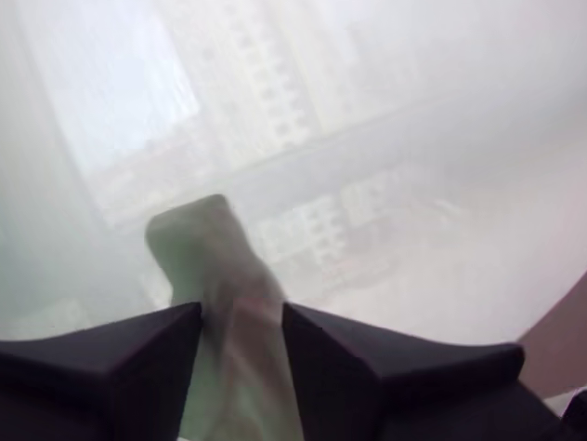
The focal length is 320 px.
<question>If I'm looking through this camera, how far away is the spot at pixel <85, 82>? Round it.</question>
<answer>10 inches</answer>
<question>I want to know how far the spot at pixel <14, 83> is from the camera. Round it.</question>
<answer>9 inches</answer>
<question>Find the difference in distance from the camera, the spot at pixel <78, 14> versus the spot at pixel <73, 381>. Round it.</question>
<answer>8 inches</answer>
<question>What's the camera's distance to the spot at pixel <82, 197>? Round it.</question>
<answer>12 inches</answer>
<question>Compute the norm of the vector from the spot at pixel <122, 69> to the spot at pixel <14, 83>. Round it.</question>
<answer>5 inches</answer>
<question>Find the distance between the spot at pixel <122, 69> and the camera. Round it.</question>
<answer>10 inches</answer>
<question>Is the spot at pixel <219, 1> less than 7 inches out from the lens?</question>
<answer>Nope</answer>
